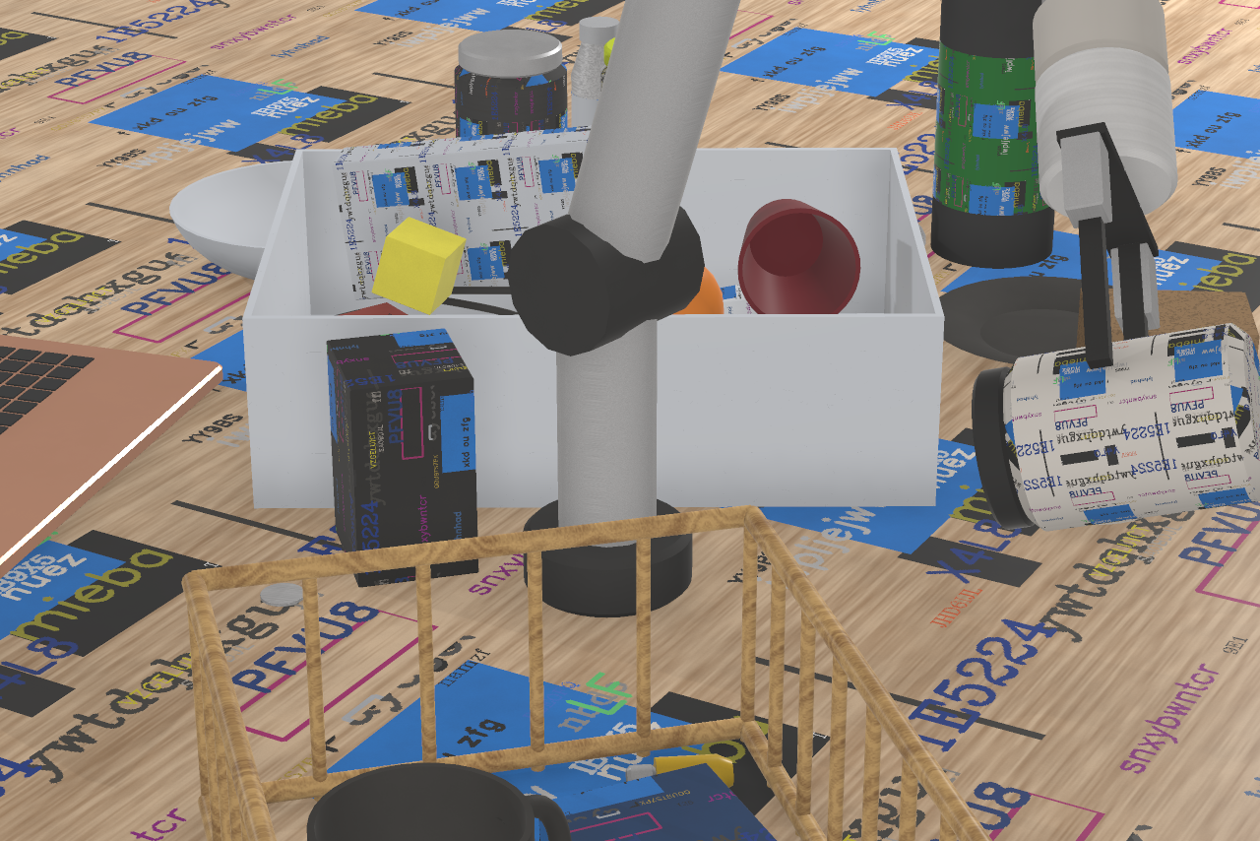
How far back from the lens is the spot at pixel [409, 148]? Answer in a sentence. It's about 1.82 m away.
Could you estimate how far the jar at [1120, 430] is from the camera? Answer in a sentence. The jar at [1120, 430] sits about 1.27 m away.
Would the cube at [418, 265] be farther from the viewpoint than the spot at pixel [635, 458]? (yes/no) yes
